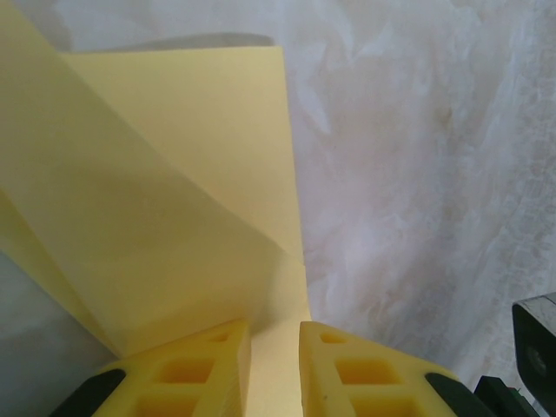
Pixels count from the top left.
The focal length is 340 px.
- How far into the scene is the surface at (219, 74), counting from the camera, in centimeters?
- 7.5 centimeters
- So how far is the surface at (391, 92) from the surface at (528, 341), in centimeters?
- 9.7 centimeters
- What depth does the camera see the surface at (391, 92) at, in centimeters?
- 12.2 centimeters
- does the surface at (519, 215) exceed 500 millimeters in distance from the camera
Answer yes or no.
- No
